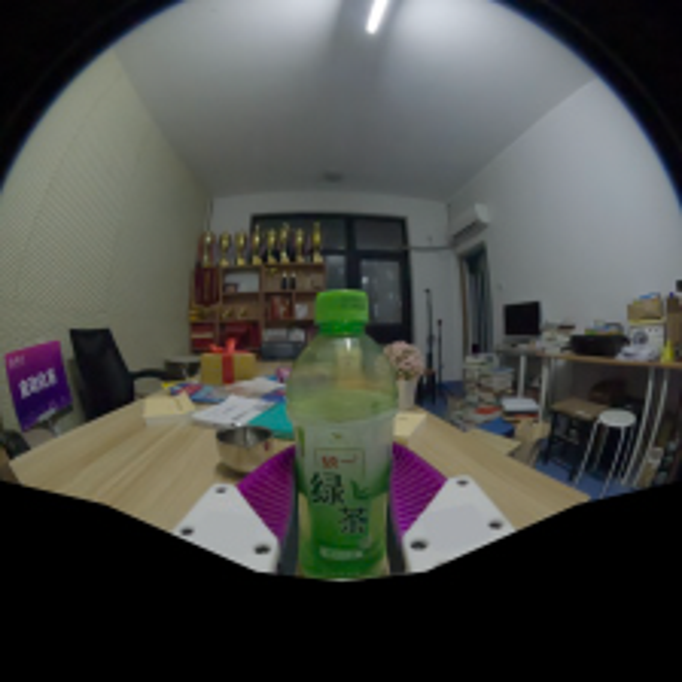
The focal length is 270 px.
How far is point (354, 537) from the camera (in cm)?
11.5
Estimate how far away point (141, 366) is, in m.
1.87
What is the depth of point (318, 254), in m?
3.40
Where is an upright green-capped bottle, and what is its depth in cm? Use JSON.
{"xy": [342, 427], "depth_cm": 10.9}
